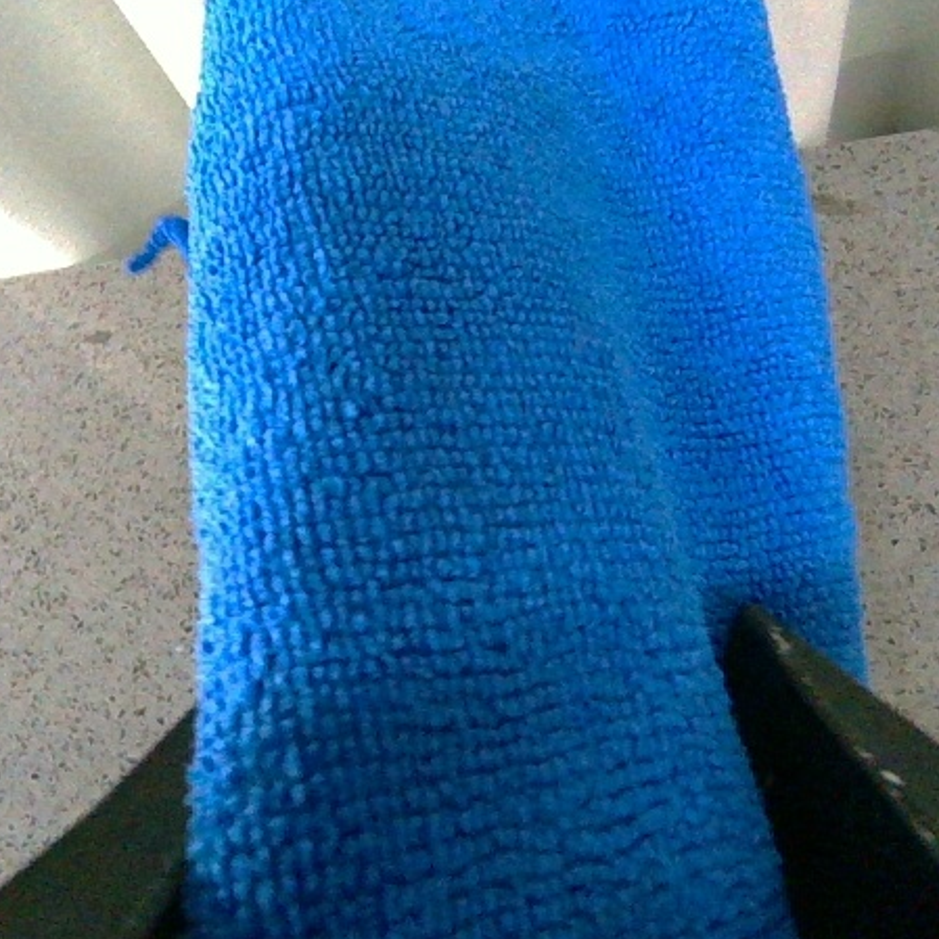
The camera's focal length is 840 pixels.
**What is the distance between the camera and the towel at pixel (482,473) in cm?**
7.4 centimetres

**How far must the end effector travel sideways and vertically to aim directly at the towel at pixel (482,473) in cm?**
Left by 0.5 centimetres / up by 3.1 centimetres

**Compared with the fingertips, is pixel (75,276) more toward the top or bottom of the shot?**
Top

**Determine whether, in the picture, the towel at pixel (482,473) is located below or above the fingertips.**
Above

